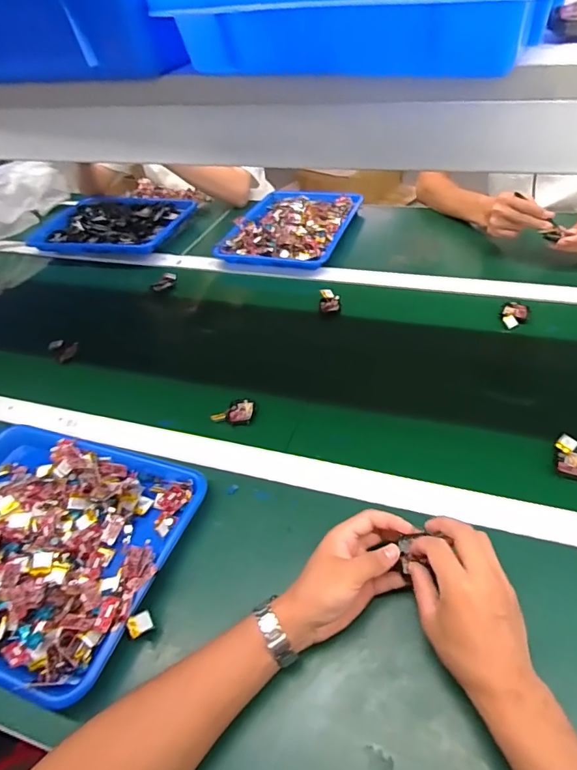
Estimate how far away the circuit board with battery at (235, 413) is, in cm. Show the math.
Edge pixels: (210, 416), (254, 416)
True size ~ 6.3 cm
Size in the image = 254 - 210 = 44 px
Focal length ~ 450 px
Distance from the camera = focal length * true size / size in the image = 450 * 6.3 / 44 = 64.4 cm
